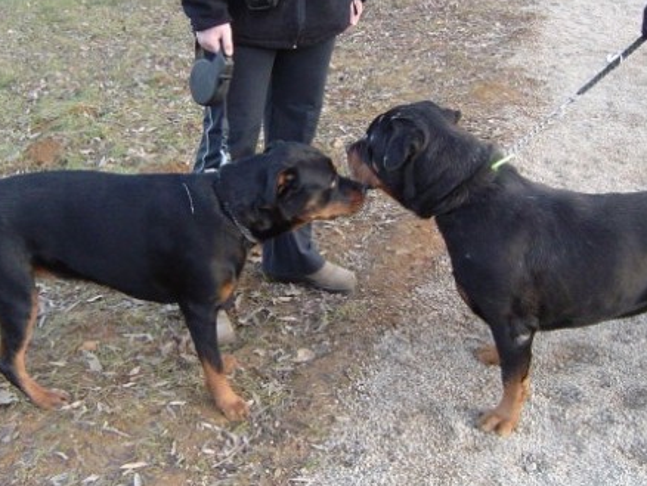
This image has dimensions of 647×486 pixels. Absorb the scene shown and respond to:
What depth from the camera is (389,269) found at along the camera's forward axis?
192 inches

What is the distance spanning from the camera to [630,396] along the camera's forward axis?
3813 mm

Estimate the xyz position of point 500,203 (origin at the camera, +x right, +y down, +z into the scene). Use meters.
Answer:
(0.75, -0.17, 3.34)

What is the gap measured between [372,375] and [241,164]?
1.28 metres

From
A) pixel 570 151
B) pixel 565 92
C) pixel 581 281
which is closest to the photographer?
pixel 581 281

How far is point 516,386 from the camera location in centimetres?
352

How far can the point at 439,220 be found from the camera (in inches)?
135

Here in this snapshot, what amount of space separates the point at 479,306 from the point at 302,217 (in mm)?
883

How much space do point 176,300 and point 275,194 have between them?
703 mm

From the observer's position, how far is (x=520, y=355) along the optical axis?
11.3ft

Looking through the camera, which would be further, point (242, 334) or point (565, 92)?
point (565, 92)

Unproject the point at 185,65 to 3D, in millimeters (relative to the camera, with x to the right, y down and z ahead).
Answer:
(-1534, -1969, 8617)

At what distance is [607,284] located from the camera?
330 centimetres

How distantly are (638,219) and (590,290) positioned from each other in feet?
1.18

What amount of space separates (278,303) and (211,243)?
118cm

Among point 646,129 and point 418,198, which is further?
point 646,129

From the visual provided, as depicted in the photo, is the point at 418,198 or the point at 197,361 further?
the point at 197,361

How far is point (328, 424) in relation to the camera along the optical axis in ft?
12.2

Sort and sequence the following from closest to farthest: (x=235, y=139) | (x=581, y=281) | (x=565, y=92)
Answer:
(x=581, y=281), (x=235, y=139), (x=565, y=92)

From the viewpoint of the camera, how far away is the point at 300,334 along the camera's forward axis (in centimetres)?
432

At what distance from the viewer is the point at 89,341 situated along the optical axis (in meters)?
4.27

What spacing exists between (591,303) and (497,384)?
0.77 m

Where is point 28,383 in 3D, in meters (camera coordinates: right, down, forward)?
(-1.39, 0.66, 3.72)
